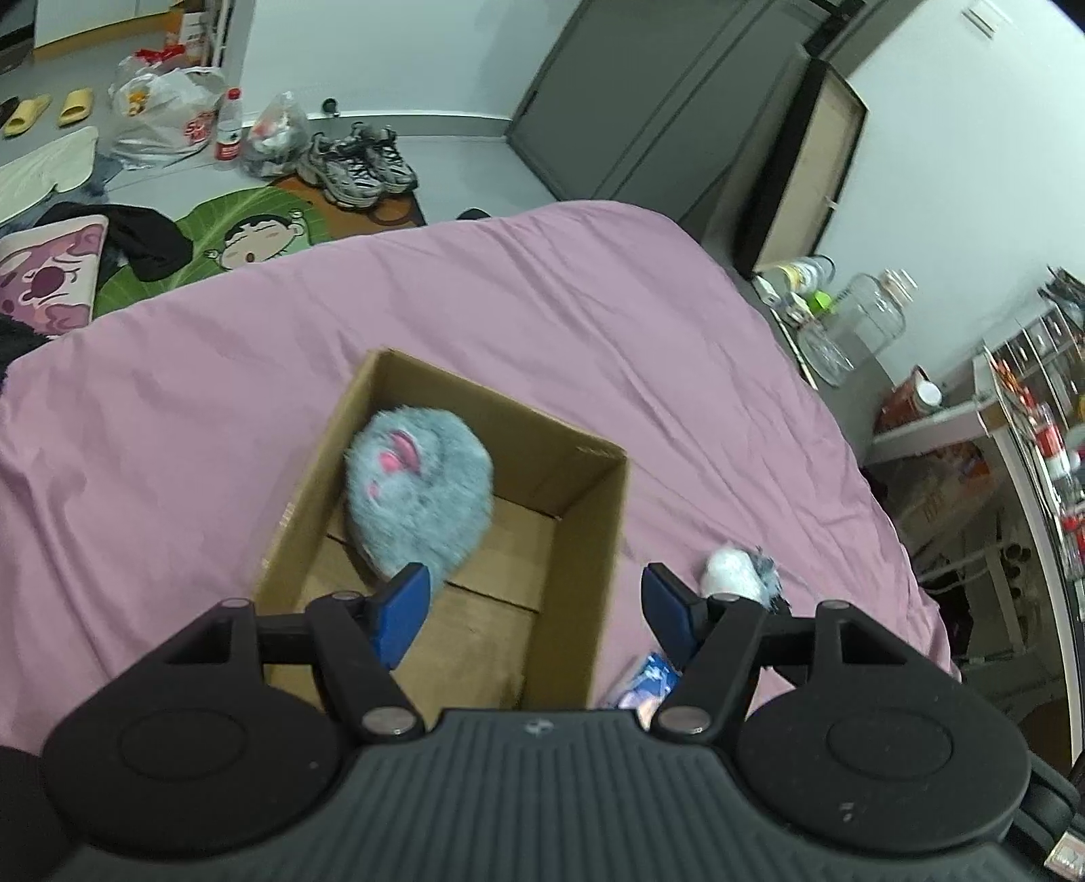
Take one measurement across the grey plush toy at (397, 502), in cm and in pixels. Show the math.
Real size ≈ 7.3 cm
Endpoints: (346, 502), (491, 502)
Size in pixels = 491 − 346 = 145 px
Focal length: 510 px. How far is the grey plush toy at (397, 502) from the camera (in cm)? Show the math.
Depth = focal length × real size / size in pixels = 510 × 7.3 / 145 = 25.7 cm
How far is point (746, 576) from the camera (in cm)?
34.1
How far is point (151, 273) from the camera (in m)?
0.70
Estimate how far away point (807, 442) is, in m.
0.53
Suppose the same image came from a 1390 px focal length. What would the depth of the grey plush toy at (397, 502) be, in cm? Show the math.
Depth = focal length × real size / size in pixels = 1390 × 7.3 / 145 = 70.0 cm
